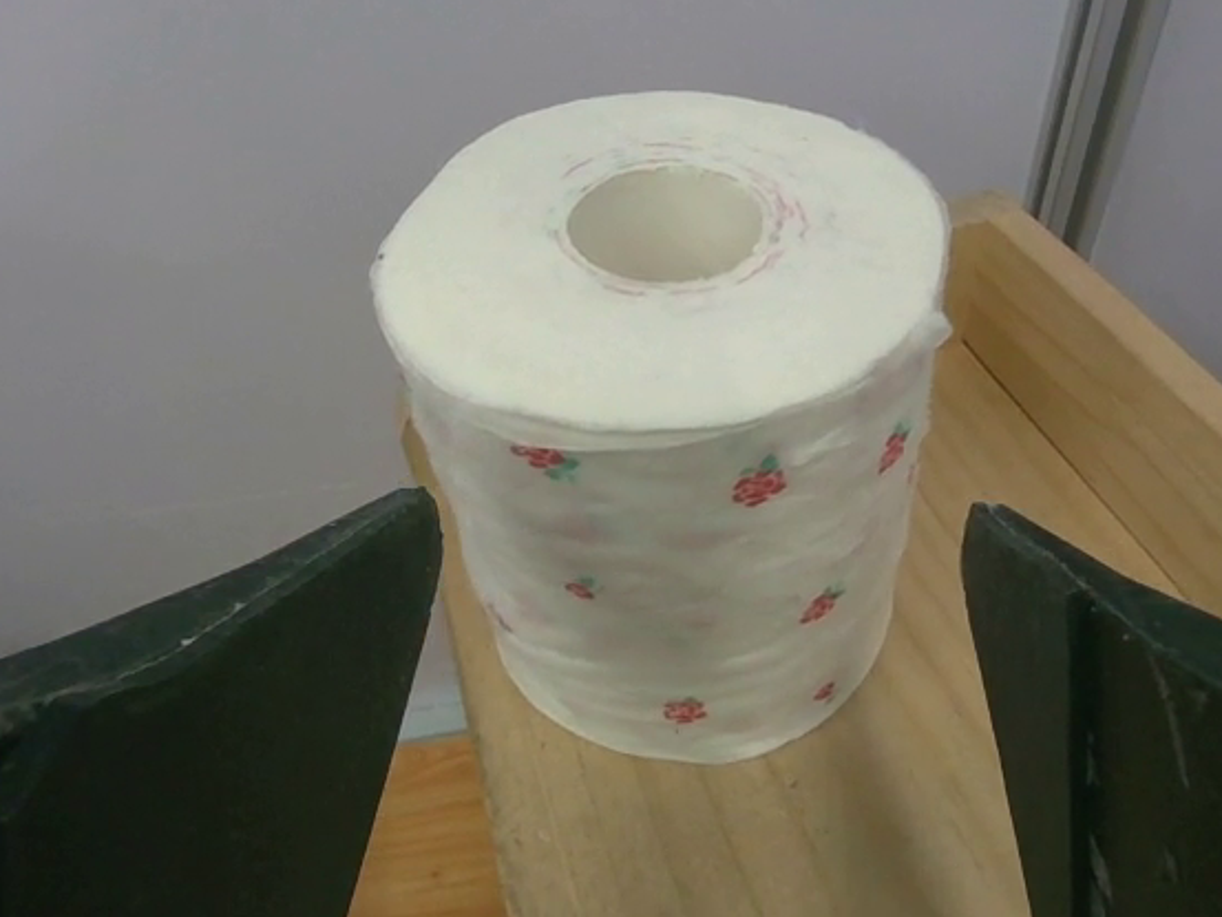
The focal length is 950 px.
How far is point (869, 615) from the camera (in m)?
0.218
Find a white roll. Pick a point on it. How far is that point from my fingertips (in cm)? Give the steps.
Where the fingertips would meet: pixel (697, 516), depth ≈ 14.9 cm
White roll: pixel (708, 341), depth ≈ 15.6 cm
Ahead = object depth - fingertip depth = 15.6 - 14.9 = 0.7 cm
Right of the fingertips ≈ 0.1 cm
Down from the fingertips ≈ -2.8 cm
Straight-line distance = √(ahead² + right² + down²) = √(0.7² + 0.1² + (-2.8)²) = 2.9 cm
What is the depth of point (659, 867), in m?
0.206
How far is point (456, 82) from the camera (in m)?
0.398
